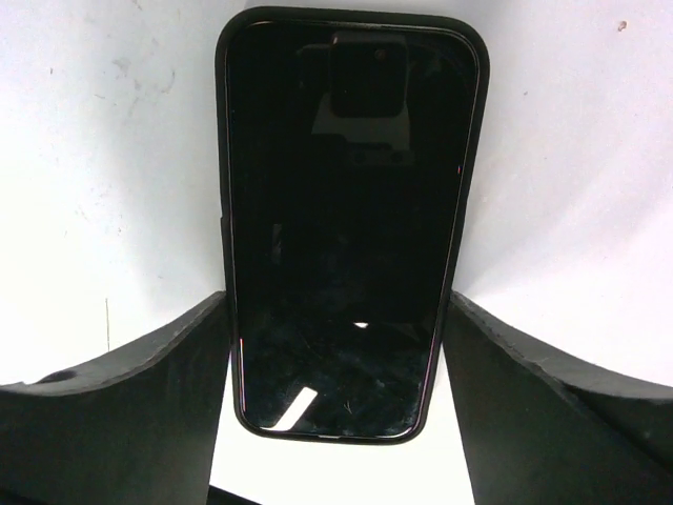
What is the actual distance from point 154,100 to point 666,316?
20.0 centimetres

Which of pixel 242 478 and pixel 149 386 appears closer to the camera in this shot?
pixel 149 386

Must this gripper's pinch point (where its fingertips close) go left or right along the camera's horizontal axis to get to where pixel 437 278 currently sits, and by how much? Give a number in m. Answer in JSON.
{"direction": "right", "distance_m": 0.036}

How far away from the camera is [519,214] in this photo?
0.458ft

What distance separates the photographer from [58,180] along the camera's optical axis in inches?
5.41

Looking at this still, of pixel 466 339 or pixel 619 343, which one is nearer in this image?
pixel 466 339

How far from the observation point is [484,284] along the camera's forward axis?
15.0 centimetres

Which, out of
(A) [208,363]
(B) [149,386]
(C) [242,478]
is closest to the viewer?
(B) [149,386]

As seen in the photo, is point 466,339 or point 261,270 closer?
point 466,339

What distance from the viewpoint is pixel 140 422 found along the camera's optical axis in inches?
2.98

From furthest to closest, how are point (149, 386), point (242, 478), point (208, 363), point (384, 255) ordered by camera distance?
point (242, 478), point (384, 255), point (208, 363), point (149, 386)

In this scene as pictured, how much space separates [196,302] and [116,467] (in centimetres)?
8.8

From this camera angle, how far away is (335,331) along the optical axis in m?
0.15

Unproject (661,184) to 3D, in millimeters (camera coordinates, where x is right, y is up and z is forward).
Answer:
(111, 21, 135)

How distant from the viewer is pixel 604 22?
0.12 meters

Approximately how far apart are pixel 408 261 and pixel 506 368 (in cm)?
5.4

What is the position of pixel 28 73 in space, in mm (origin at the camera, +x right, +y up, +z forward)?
(-95, 54, 126)

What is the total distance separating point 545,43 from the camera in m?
0.12

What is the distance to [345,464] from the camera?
0.604 feet

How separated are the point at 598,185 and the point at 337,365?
11.1cm

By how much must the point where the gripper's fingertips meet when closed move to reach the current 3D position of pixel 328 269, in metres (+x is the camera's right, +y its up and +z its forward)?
(-0.001, 0.010, -0.013)

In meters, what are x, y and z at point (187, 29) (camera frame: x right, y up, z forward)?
(-0.044, 0.065, 0.121)

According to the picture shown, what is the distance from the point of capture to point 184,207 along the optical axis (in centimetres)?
14.0

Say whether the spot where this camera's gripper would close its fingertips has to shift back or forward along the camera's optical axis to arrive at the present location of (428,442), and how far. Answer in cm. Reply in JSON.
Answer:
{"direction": "forward", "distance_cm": 2.9}

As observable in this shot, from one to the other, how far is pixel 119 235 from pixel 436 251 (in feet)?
0.36

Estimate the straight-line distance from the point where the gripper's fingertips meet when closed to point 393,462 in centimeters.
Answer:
9.2

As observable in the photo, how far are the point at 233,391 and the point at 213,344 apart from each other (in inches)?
1.98
